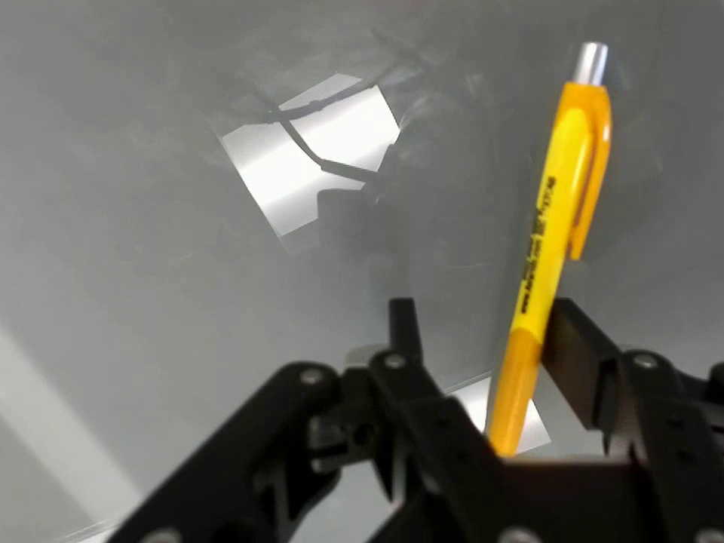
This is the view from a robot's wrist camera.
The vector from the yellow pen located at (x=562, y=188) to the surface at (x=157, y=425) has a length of 15.8 cm.
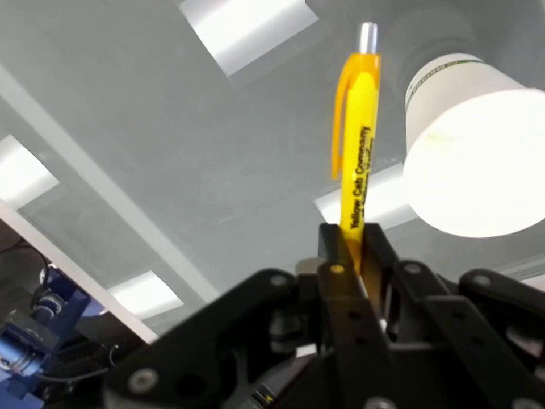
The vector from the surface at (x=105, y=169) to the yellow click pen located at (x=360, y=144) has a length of 31.4 cm.
